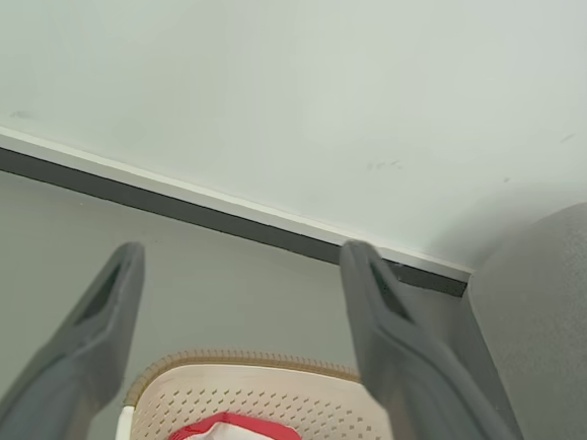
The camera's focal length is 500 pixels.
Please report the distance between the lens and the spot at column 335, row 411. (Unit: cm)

About 52.5 centimetres from the camera.

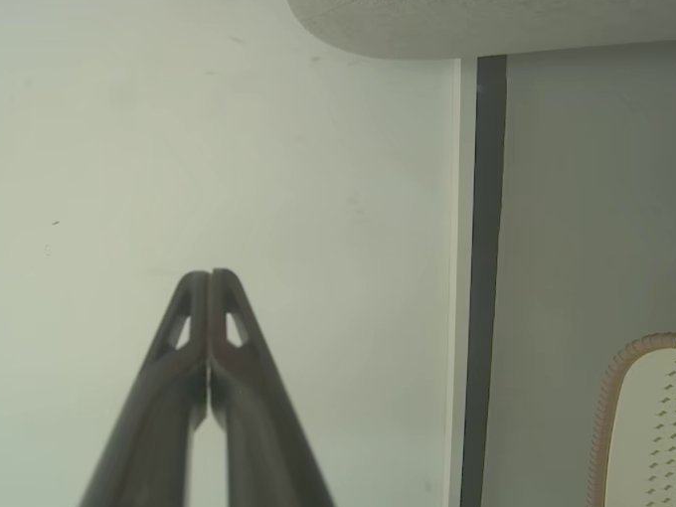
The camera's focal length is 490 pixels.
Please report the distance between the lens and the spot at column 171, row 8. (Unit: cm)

About 52.8 centimetres from the camera.

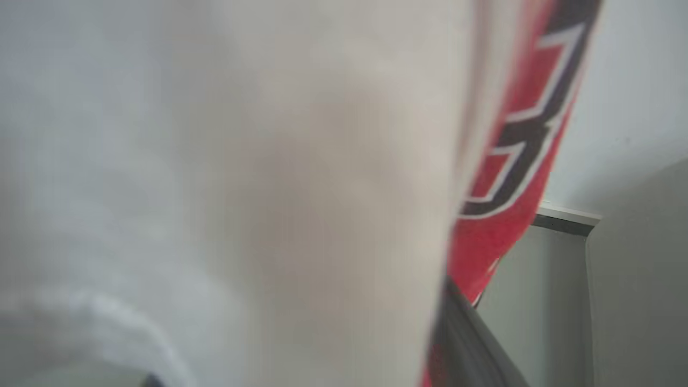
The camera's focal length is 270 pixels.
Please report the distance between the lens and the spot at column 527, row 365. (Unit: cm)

About 43.1 centimetres from the camera.

